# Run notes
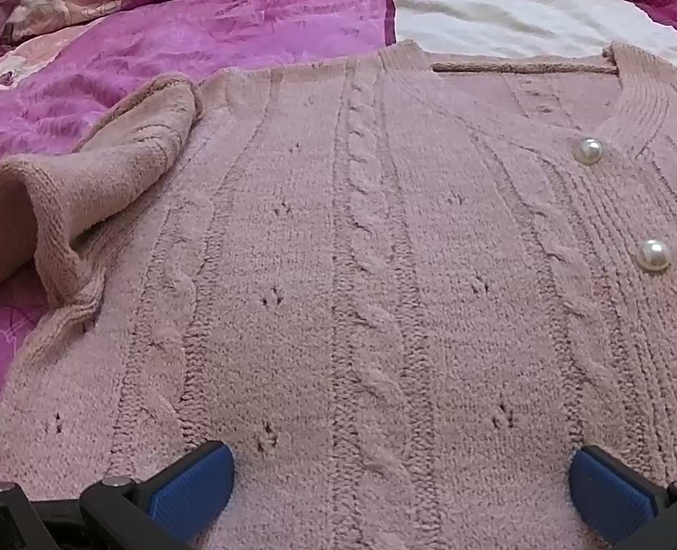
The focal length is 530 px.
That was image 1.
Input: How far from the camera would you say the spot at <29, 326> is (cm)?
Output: 18.4cm
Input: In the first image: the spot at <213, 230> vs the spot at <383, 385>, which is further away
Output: the spot at <213, 230>
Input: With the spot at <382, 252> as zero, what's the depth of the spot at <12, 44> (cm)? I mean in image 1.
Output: 49.2cm
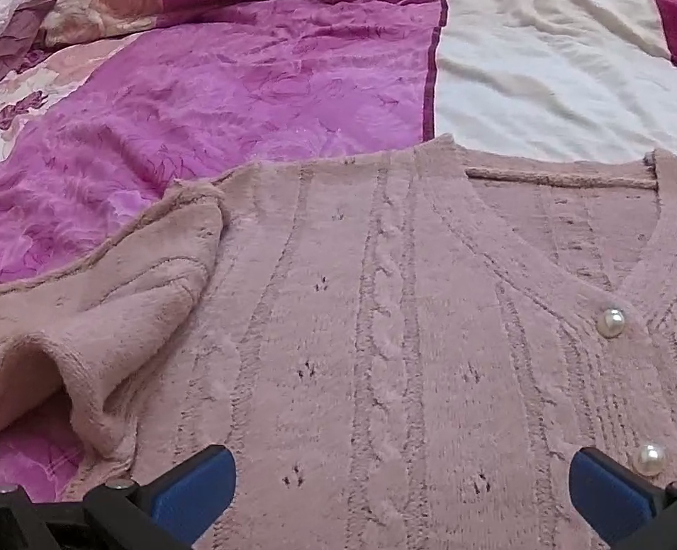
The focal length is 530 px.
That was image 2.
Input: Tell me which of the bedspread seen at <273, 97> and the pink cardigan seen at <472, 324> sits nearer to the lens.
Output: the pink cardigan
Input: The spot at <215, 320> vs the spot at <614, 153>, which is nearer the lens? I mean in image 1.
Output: the spot at <215, 320>
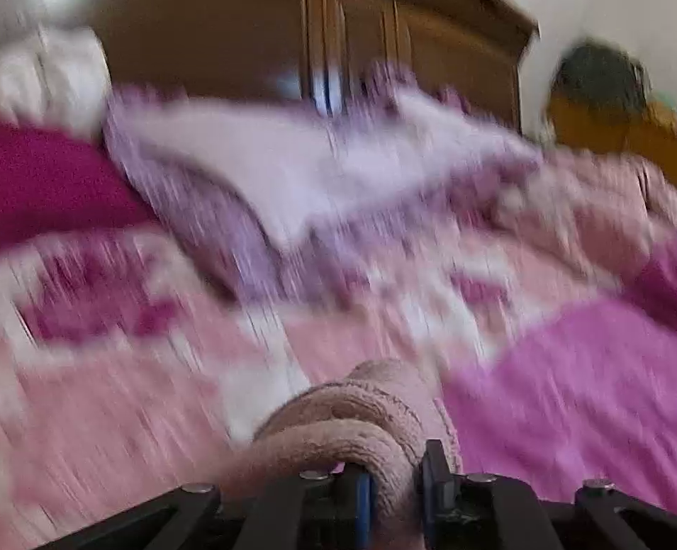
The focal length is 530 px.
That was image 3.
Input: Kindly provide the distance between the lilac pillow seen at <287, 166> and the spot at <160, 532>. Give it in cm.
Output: 42.9cm
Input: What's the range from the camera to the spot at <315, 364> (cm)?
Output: 32.8cm
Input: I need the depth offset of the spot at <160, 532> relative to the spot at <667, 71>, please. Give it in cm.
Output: -209.4cm
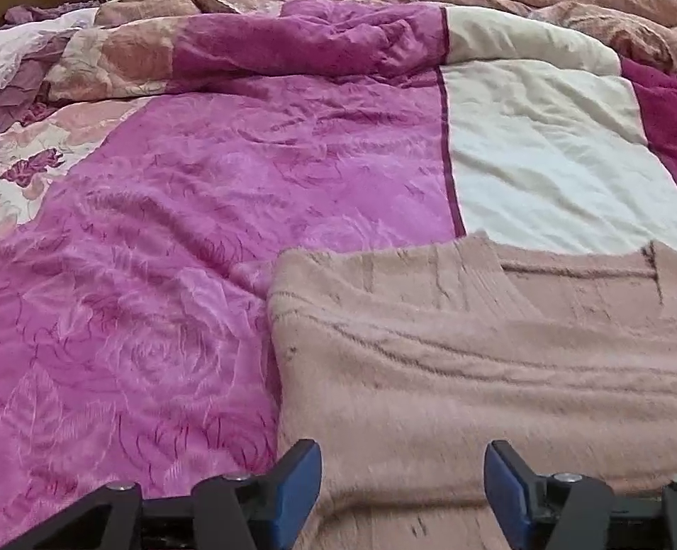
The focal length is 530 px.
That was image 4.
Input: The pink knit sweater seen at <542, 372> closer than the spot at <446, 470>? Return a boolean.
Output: false
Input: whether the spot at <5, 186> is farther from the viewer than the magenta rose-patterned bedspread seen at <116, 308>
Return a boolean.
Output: true
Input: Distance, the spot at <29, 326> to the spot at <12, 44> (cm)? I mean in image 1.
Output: 75.7cm
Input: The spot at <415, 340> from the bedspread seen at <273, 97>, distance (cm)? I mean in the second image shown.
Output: 29.4cm
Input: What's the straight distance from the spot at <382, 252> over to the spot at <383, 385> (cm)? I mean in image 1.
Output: 5.7cm
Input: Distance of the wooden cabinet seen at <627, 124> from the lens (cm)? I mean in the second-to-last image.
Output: 205.1cm
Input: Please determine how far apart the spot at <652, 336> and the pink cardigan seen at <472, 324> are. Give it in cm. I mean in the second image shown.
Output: 8.4cm
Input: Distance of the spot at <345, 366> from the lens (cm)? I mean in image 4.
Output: 26.5cm
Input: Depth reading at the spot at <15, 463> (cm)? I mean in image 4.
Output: 24.4cm
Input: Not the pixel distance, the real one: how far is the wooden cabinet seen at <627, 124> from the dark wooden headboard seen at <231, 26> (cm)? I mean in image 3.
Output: 189.7cm
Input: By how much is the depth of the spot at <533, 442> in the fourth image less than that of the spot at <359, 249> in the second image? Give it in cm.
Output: 4.3cm
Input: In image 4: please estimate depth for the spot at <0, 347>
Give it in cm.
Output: 31.5cm
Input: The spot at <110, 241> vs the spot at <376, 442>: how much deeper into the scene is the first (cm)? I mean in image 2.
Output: 8.3cm
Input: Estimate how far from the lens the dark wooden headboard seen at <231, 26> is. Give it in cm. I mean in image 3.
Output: 86.0cm
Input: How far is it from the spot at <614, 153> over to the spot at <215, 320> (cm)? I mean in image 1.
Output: 18.2cm
